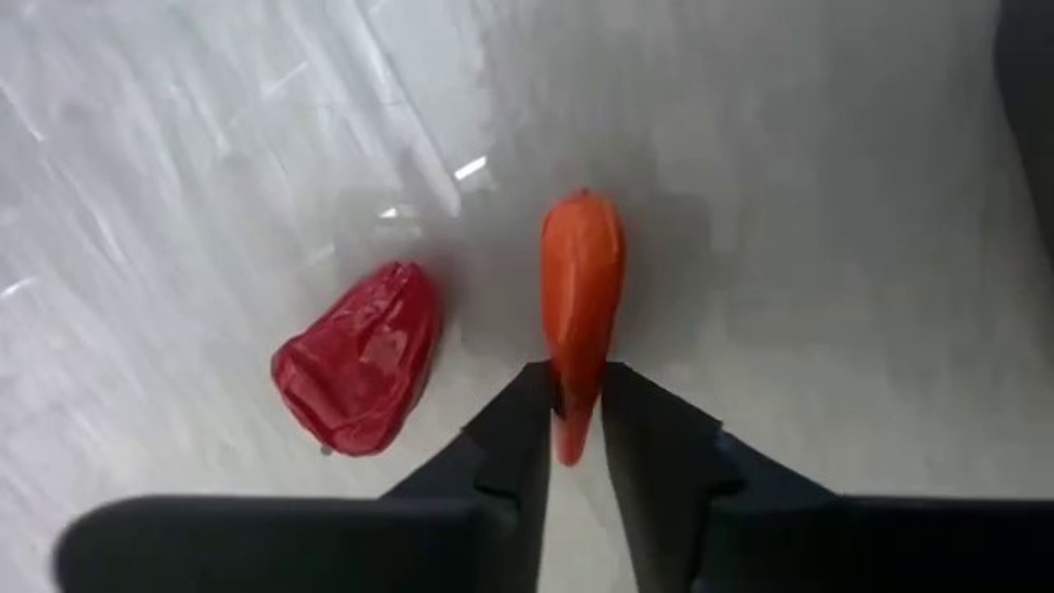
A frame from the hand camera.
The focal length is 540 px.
The longest visible dimension of the red berry @ [364, 353] is 3.5 cm.
The real-world width of the red berry @ [364, 353] is close to 2.4 cm.
The camera is separated from the orange carrot @ [580, 305] by 9.5 cm.
